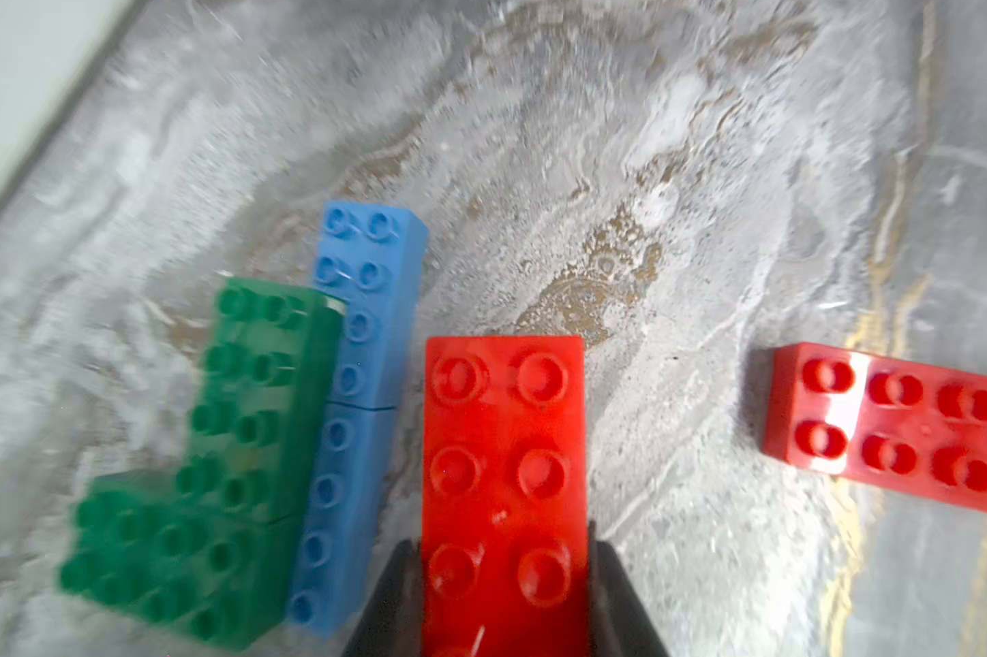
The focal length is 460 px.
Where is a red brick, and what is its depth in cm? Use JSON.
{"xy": [504, 465], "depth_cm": 8.4}
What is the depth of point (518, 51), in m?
0.172
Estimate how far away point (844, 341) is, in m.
0.138
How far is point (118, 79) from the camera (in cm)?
20.9
